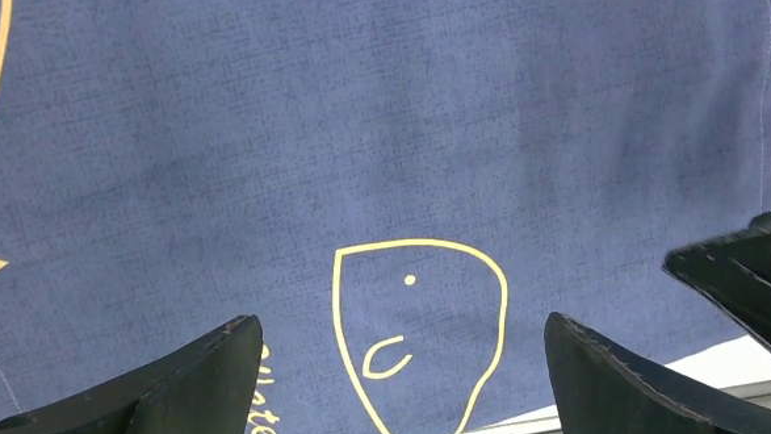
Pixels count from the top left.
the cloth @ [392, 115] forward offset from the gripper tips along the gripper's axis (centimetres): 17
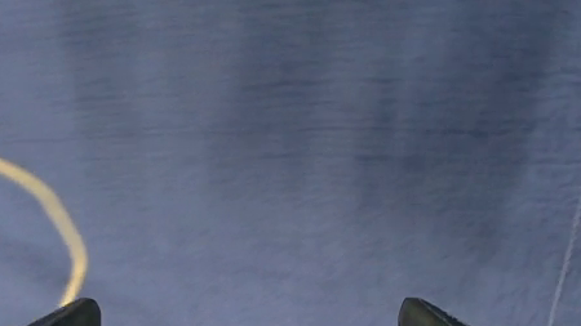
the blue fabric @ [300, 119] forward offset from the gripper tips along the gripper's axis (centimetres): 6
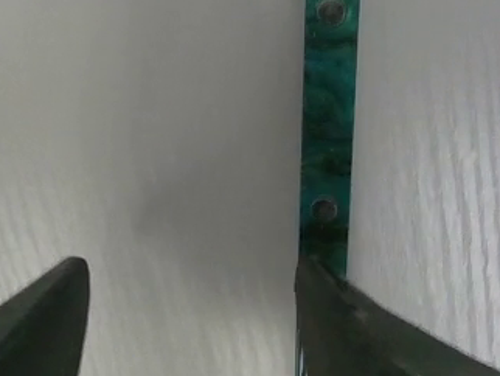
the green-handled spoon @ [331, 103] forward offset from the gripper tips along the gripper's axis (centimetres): 3
